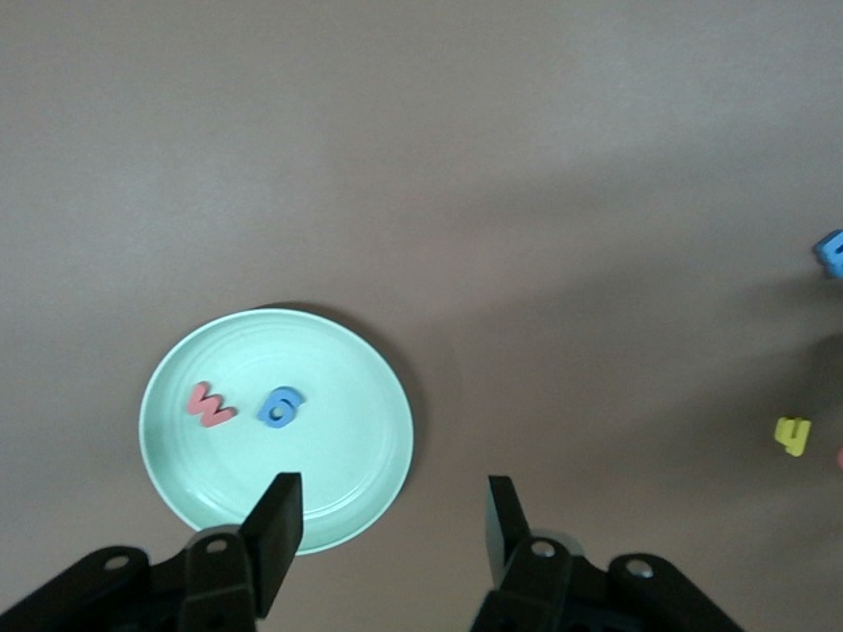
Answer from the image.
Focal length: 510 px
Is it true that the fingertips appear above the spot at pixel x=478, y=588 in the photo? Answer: Yes.
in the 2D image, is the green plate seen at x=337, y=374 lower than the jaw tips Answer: No.
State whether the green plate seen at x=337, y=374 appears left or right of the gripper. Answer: That's left.
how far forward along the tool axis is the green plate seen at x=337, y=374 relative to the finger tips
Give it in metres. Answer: 0.228 metres forward.
